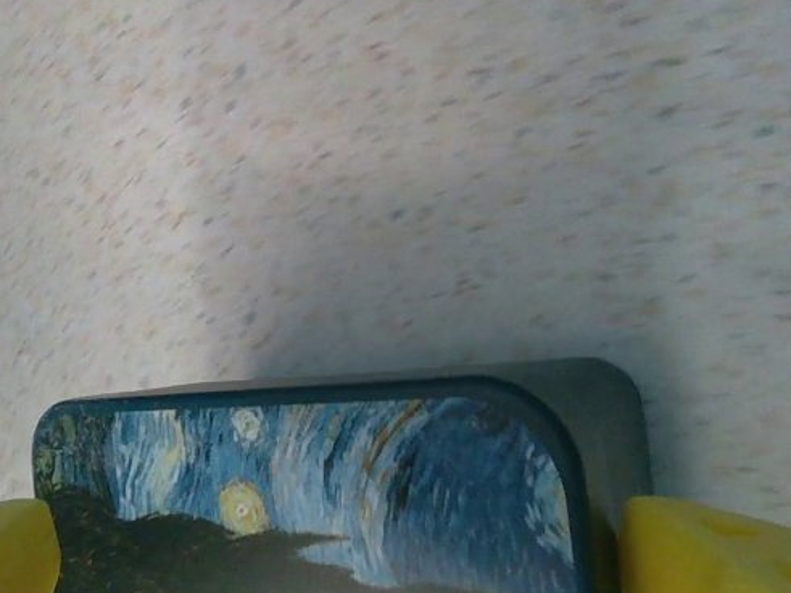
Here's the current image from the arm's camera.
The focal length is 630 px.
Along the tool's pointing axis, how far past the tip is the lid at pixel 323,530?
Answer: 0.010 meters
